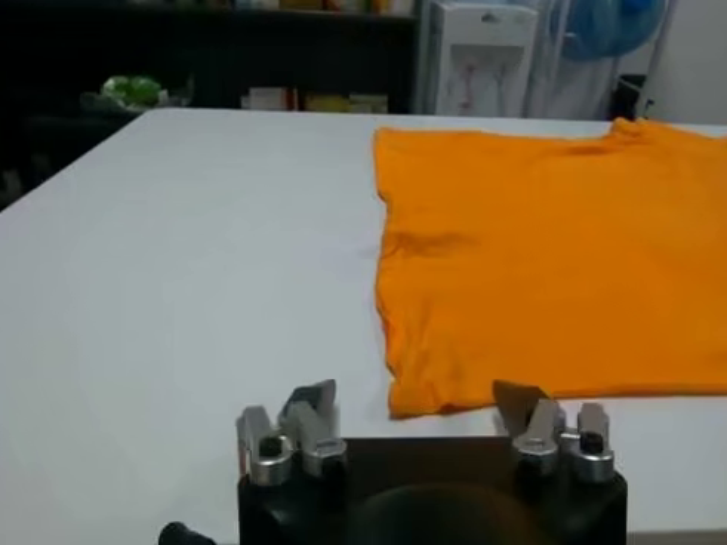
the spot at 407,202 camera range ... 43.0 centimetres
measured depth of the spot at 536,148 ... 56.0 centimetres
the spot at 222,169 depth from viewpoint ... 49.7 centimetres
